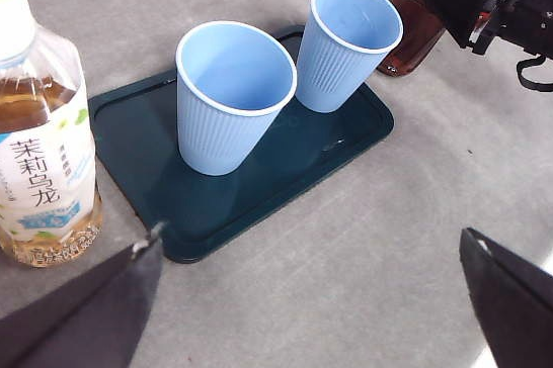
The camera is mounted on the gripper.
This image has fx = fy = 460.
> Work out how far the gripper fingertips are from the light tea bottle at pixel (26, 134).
14.2 centimetres
